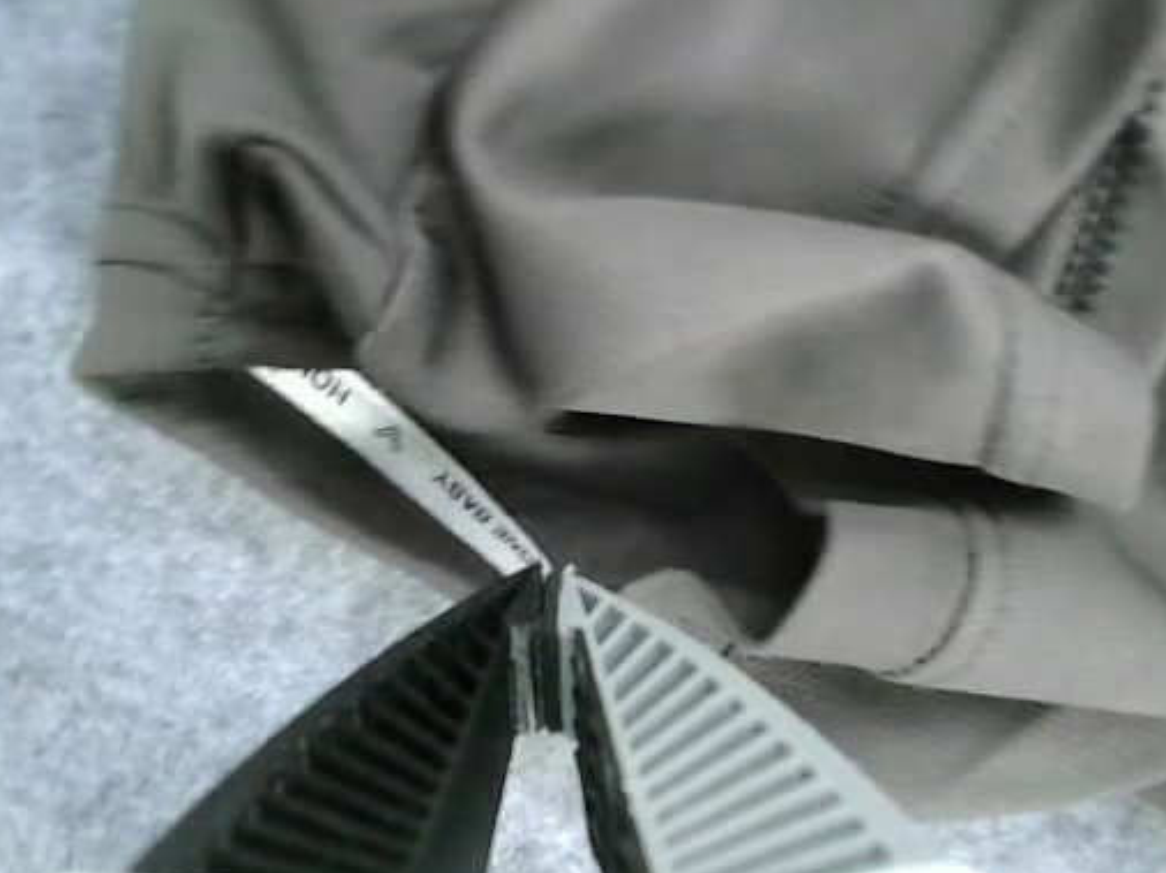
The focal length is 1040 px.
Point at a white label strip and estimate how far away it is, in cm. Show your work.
Position in the image: (404, 464)
Edges: (389, 483), (427, 434)
Size in the image = √((427 − 389)² + (483 − 434)²) = 62 px
Real size ≈ 1.1 cm
Depth = focal length × real size / size in the image = 1040 × 1.1 / 62 = 18.5 cm
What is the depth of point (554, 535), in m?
0.17
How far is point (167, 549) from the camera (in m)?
0.18
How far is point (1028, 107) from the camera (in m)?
0.13
